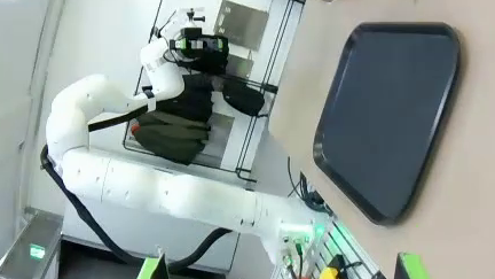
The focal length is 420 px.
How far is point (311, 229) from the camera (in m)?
1.01
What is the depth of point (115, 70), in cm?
400.9
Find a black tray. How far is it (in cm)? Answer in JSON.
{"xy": [395, 78], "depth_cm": 56.5}
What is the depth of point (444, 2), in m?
0.49
